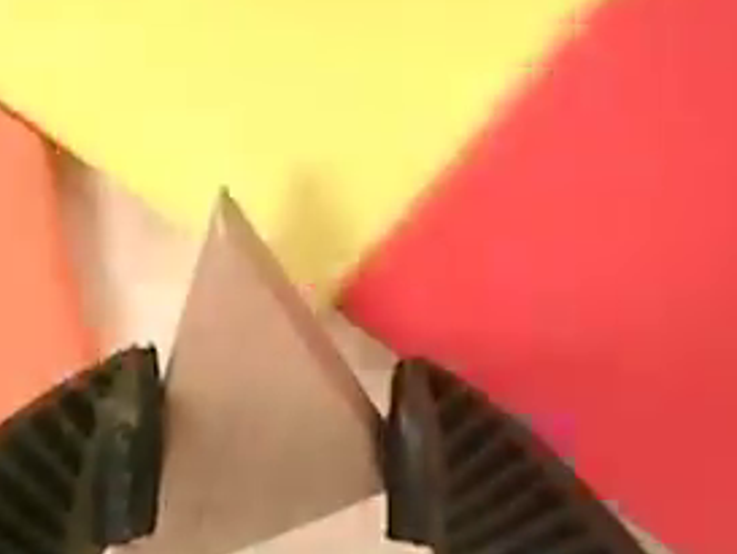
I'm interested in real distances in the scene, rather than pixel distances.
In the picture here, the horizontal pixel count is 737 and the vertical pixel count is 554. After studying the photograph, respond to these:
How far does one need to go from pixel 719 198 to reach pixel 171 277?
0.195ft

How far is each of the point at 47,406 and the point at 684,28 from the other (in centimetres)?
7.3

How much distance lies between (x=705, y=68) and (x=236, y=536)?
6.7 centimetres

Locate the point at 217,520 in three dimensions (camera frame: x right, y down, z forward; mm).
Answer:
(-15, 24, 122)

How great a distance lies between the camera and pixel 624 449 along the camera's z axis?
0.149m

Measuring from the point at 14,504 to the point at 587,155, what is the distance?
6.8 cm

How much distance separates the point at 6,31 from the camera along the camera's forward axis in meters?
0.116

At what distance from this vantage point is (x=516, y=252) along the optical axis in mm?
135

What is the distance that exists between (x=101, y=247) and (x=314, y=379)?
0.095ft

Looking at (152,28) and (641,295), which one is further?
(641,295)

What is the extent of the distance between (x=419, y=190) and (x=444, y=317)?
16mm

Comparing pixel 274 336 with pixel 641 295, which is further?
pixel 641 295

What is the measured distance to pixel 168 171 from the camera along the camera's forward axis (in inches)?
4.90

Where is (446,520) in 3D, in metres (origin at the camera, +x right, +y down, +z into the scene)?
(0.006, 0.020, 0.103)

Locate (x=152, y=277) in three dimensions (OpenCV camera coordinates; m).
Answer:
(-0.023, 0.000, 0.132)

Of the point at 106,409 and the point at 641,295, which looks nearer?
the point at 106,409

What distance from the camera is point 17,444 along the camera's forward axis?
106mm

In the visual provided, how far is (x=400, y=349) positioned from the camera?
138 mm

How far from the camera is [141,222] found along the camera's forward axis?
129 millimetres

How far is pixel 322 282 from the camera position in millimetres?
133

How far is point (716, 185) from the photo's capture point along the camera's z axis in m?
0.135
